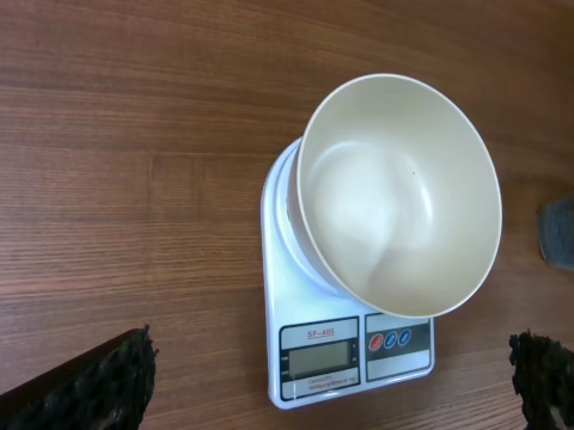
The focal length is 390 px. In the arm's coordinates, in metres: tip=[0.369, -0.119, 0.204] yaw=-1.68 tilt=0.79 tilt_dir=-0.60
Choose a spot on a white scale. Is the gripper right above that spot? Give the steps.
White scale: at (346, 350)
Where the gripper would land: (213, 318)
Offset right in the picture: about 0.101 m
Offset up in the picture: about -0.025 m
Picture right, in the arm's axes = (cos(yaw), sin(yaw)) = (cos(-1.68), sin(-1.68)) = (-0.109, -0.994)
Picture up, in the arm's axes = (-sin(yaw), cos(yaw)) = (0.994, -0.109)
Move = offset right * picture right + offset up * picture up = 0.101 * (-0.109, -0.994) + (-0.025) * (0.994, -0.109) = (-0.036, -0.098) m
Goal = tip + move = (0.369, -0.119) + (-0.036, -0.098) = (0.333, -0.217) m
Distance to move = sqrt((-0.036)^2 + (-0.098)^2) = 0.104 m
Lined up (within 0.02 m)? 0.104 >= 0.02, so no
